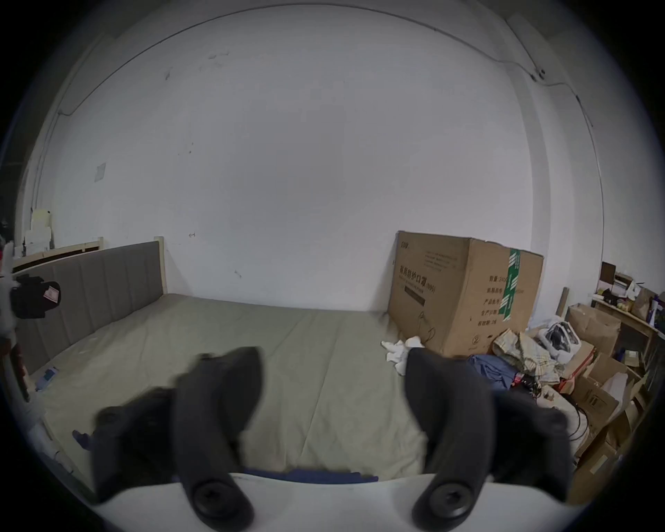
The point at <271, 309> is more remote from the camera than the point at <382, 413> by 625 millimeters.
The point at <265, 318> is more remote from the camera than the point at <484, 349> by 362 millimeters.
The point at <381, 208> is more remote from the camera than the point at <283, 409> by 657 millimeters.
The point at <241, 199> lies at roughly 1018 millimeters from the camera.
